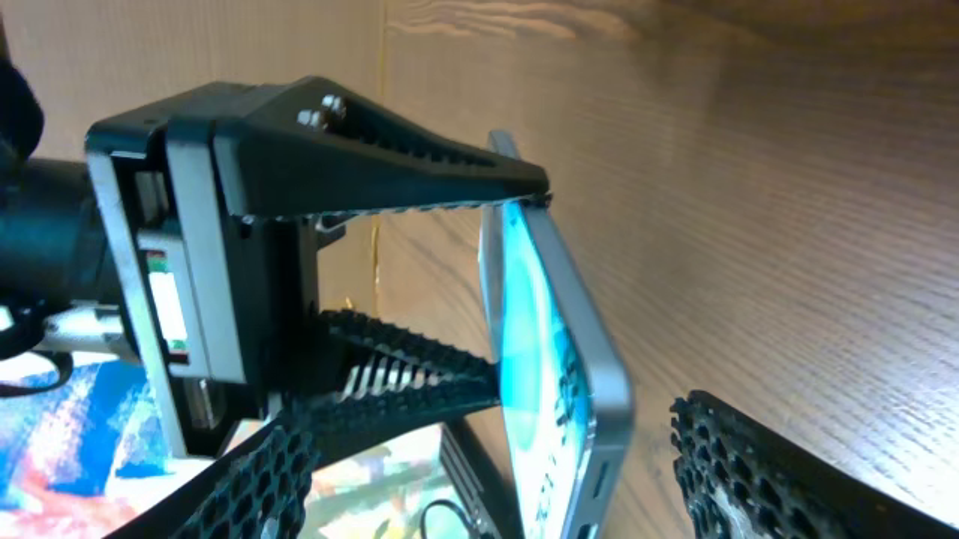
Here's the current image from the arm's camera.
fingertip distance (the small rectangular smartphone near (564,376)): 0.023 m
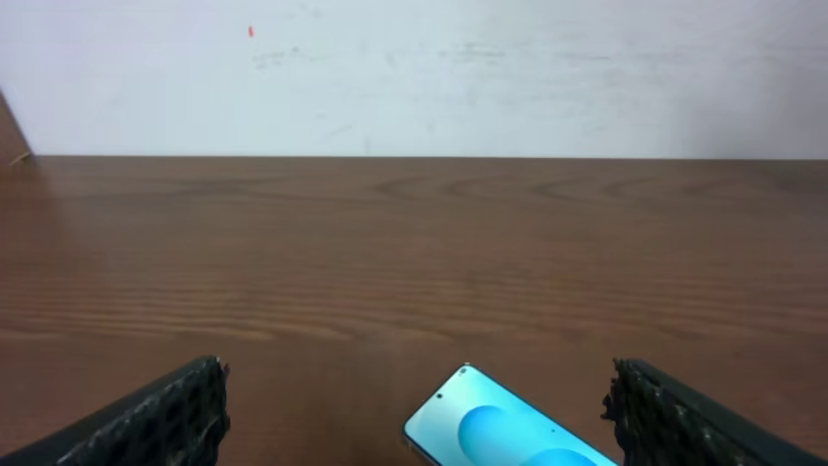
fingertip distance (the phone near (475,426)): 0.180 m
